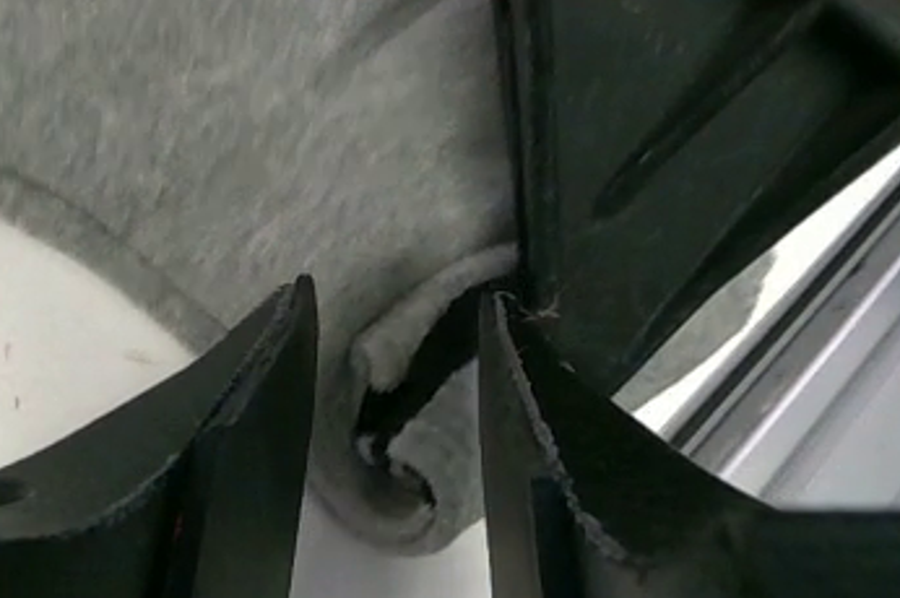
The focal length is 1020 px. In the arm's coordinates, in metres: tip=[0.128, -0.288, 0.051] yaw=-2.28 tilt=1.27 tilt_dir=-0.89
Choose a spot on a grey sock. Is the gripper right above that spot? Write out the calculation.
Grey sock: at (198, 66)
Going straight down, the gripper lands at: (289, 353)
Offset right in the image ≈ -0.021 m
Offset up in the image ≈ 0.051 m
Image right, in the arm's axes = (cos(yaw), sin(yaw)) = (cos(-2.28), sin(-2.28)) = (-0.651, -0.759)
Image up, in the arm's axes = (-sin(yaw), cos(yaw)) = (0.759, -0.651)
Move = offset right × image right + offset up × image up = -0.021 × (-0.651, -0.759) + 0.051 × (0.759, -0.651) = (0.052, -0.017) m
Target = tip + move = (0.128, -0.288) + (0.052, -0.017) = (0.180, -0.305) m
Distance to move = √(0.052² + (-0.017)²) = 0.055 m
Lined up (within 0.02 m)? 0.055 ≥ 0.02, so no
